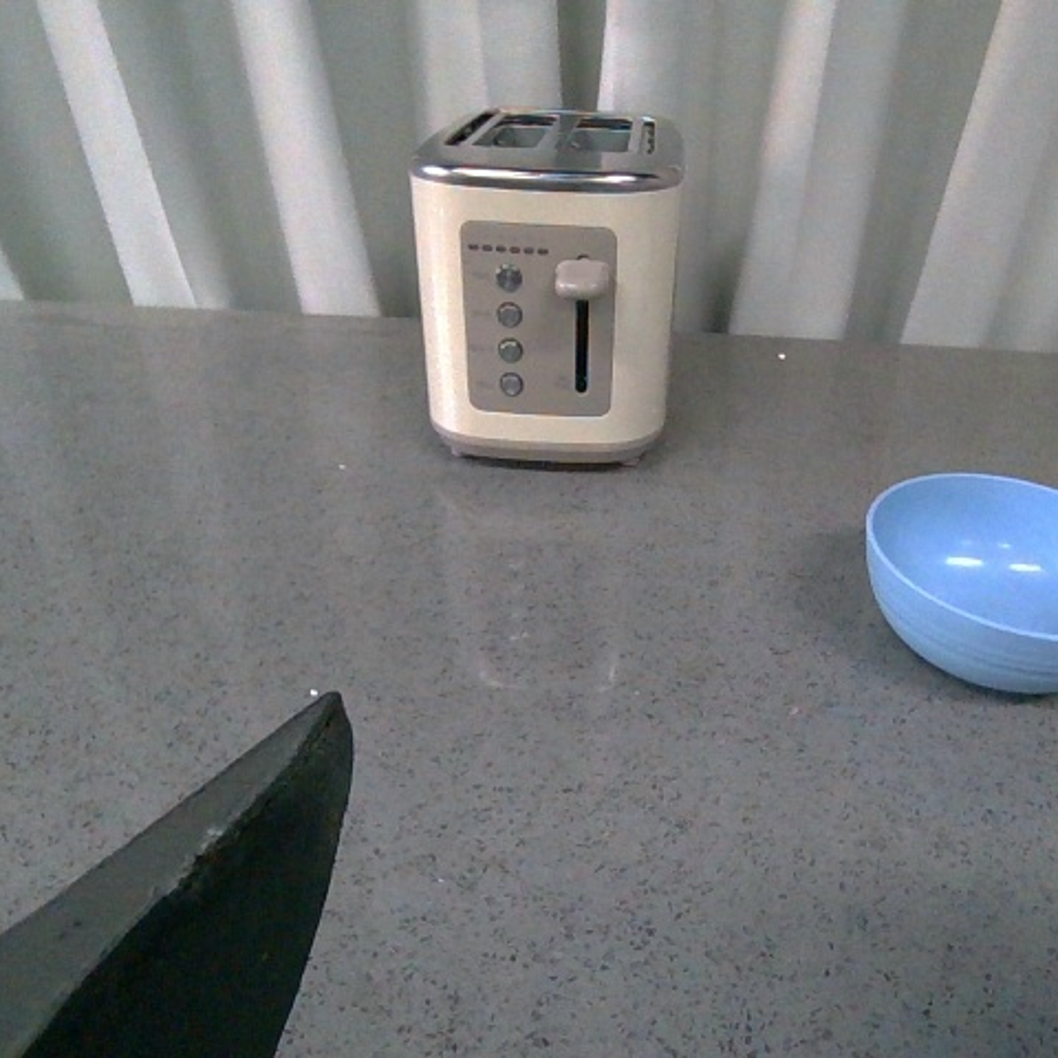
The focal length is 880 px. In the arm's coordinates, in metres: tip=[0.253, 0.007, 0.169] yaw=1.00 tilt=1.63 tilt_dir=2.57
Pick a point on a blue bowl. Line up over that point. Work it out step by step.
Blue bowl: pixel (1023, 578)
Going straight down, the gripper lands: below the picture
Gap right in the picture ≈ 0.195 m
Gap up in the picture ≈ 0.305 m
Picture right, in the arm's axes = (cos(yaw), sin(yaw)) = (cos(1.00), sin(1.00)) = (0.540, 0.841)
Picture up, in the arm's axes = (-sin(yaw), cos(yaw)) = (-0.841, 0.540)
Move = gap right * picture right + gap up * picture up = 0.195 * (0.540, 0.841) + 0.305 * (-0.841, 0.540) = (-0.151, 0.329) m
Goal = tip + move = (0.253, 0.007) + (-0.151, 0.329) = (0.102, 0.336) m
Length of the move = sqrt((-0.151)^2 + 0.329^2) = 0.362 m
Lined up before the move (within 0.02 m)? 0.362 >= 0.02, so no
